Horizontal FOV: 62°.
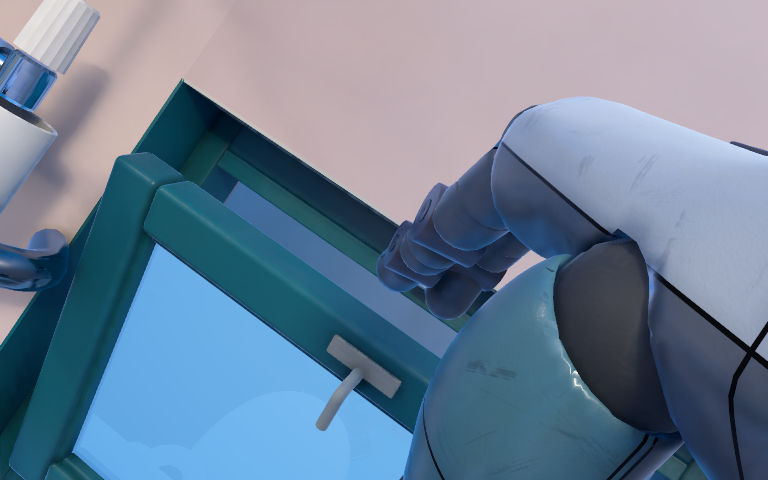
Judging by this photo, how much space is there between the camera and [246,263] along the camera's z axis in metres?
0.424

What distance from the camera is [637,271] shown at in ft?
0.303

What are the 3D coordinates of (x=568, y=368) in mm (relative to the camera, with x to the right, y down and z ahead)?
(27, 19, 93)

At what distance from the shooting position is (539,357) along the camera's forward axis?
0.312 ft

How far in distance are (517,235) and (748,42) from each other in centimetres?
39.9

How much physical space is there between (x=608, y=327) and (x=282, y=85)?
445 mm

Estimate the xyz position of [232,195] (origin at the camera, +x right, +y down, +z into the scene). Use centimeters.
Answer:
(-43.4, -12.7, 183.4)

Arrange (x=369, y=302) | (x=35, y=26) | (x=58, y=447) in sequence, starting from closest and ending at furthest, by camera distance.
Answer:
(x=35, y=26) → (x=58, y=447) → (x=369, y=302)

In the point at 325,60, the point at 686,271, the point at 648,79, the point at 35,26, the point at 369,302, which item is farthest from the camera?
the point at 369,302

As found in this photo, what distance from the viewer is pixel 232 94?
0.507m

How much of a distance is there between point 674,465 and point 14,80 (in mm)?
534

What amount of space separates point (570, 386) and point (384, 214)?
15.13 inches

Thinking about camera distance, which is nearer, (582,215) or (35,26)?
(582,215)

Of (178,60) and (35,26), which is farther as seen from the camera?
(178,60)

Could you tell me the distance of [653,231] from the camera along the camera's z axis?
9.2cm

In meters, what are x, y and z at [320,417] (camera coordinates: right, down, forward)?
(-0.039, 0.109, 0.394)

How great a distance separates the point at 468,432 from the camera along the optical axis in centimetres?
10.3

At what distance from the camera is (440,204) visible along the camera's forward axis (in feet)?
0.649

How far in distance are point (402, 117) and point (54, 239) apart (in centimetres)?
28.2

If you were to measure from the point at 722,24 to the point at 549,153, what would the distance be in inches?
15.89

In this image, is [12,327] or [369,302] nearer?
[12,327]

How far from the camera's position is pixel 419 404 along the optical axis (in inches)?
15.63

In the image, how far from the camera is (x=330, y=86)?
494 mm
